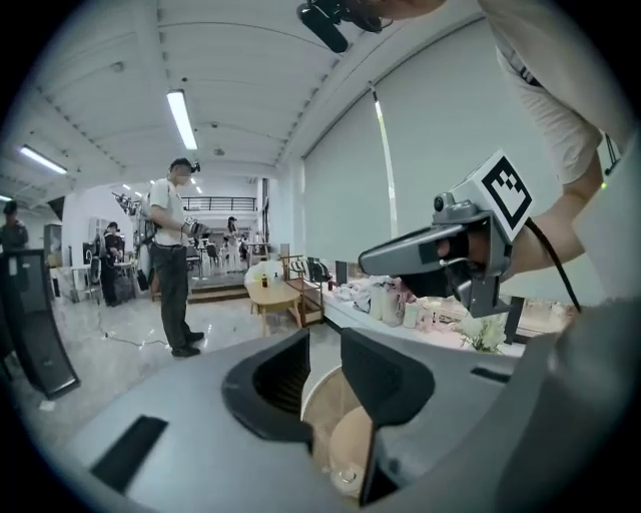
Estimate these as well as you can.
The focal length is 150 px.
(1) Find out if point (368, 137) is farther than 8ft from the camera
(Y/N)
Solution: N
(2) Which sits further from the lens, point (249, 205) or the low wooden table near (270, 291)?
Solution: Point (249, 205)
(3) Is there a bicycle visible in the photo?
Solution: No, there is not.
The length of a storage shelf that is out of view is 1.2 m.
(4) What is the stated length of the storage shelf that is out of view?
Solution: 1.2 m
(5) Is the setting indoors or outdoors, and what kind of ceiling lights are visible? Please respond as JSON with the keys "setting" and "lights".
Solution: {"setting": "indoors", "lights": "long, narrow white lights"}
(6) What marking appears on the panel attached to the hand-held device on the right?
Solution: It bears a black-and-white square marker with a blocky, pixel-like pattern.
